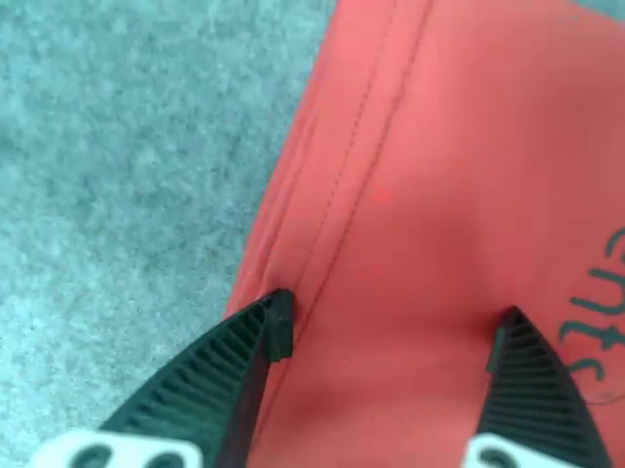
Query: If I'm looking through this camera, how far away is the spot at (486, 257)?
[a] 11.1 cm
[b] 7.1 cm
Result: [a] 11.1 cm
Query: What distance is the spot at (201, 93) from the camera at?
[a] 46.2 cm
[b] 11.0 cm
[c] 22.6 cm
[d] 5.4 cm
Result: [b] 11.0 cm
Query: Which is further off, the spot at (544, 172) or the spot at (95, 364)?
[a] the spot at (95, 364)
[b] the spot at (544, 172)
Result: [a] the spot at (95, 364)
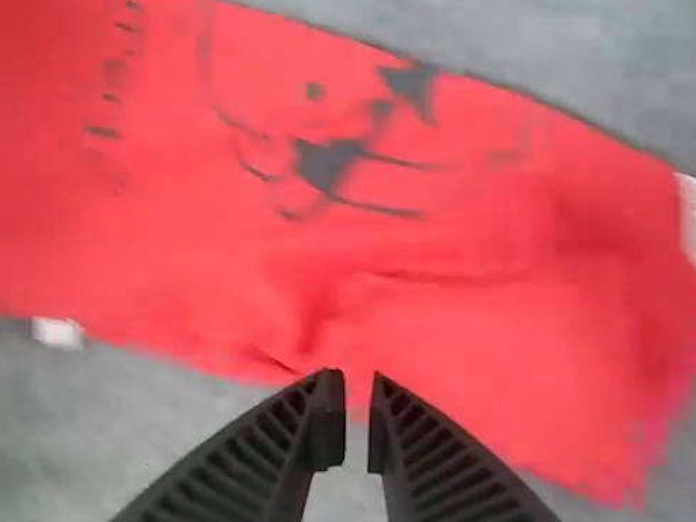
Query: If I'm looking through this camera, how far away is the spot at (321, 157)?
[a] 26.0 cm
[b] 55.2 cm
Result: [a] 26.0 cm
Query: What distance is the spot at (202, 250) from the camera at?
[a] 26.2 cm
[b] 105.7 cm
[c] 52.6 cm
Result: [a] 26.2 cm
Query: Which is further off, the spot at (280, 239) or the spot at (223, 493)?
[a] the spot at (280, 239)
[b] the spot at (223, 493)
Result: [a] the spot at (280, 239)
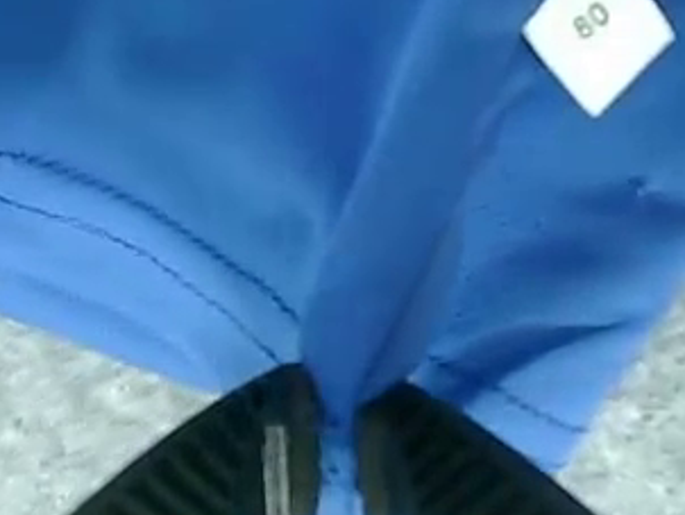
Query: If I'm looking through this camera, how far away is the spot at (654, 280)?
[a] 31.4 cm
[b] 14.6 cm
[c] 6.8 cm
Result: [b] 14.6 cm
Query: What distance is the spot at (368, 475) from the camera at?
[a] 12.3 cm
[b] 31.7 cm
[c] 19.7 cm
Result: [a] 12.3 cm
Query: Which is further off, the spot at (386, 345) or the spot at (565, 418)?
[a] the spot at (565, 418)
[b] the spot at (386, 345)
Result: [a] the spot at (565, 418)
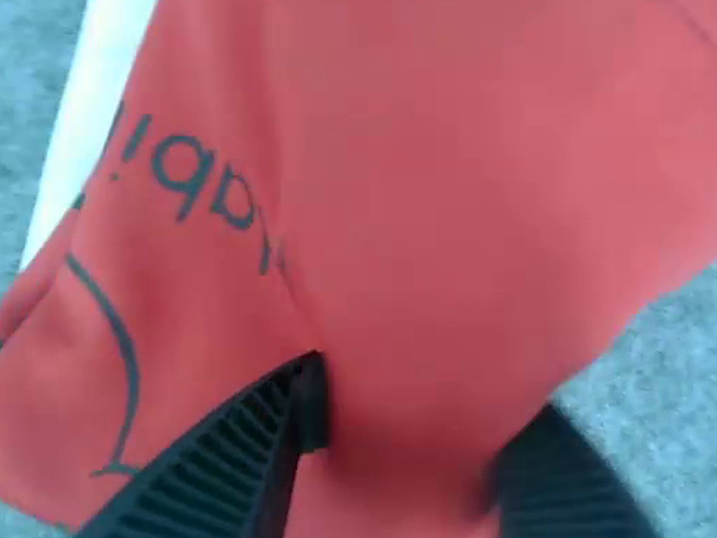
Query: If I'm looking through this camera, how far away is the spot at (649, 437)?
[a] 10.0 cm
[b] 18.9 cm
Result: [b] 18.9 cm
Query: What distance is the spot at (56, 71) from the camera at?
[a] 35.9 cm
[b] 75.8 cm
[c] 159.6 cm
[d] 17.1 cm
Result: [d] 17.1 cm
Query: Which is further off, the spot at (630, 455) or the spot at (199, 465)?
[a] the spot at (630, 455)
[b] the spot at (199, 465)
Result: [a] the spot at (630, 455)
